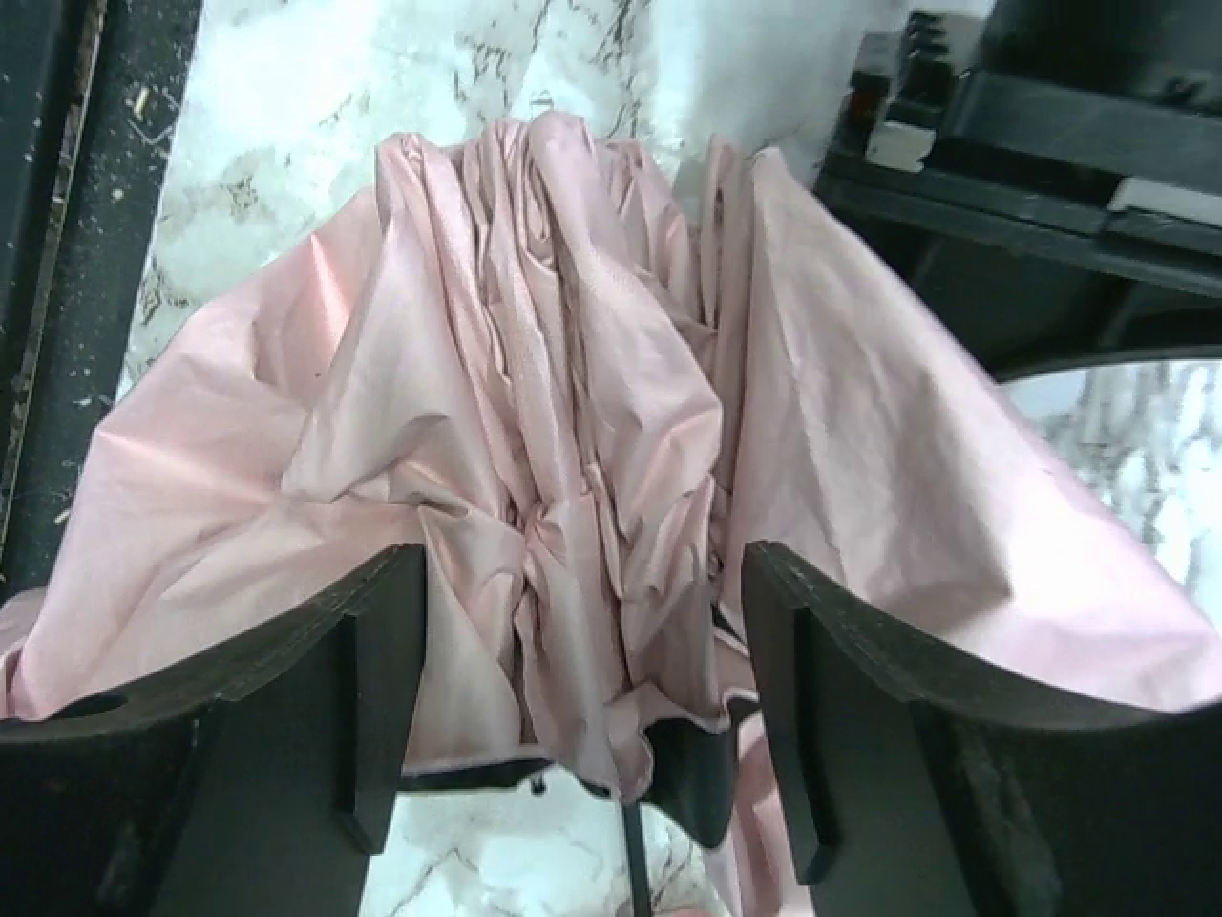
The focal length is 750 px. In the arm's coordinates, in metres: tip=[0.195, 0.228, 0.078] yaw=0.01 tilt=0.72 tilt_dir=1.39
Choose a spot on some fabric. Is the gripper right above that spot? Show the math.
Fabric: pixel (524, 373)
Going straight down, the gripper lands at: (582, 555)
Gap right in the picture ≈ -0.010 m
Gap up in the picture ≈ 0.037 m
Picture right, in the arm's axes = (cos(yaw), sin(yaw)) = (cos(0.01), sin(0.01)) = (1.000, 0.010)
Picture up, in the arm's axes = (-sin(yaw), cos(yaw)) = (-0.010, 1.000)
Move = gap right × picture right + gap up × picture up = -0.010 × (1.000, 0.010) + 0.037 × (-0.010, 1.000) = (-0.010, 0.037) m
Target = tip + move = (0.195, 0.228) + (-0.010, 0.037) = (0.185, 0.265) m
Distance to move = √((-0.010)² + 0.037²) = 0.038 m
Lined up (within 0.02 m)? 0.038 ≥ 0.02, so no
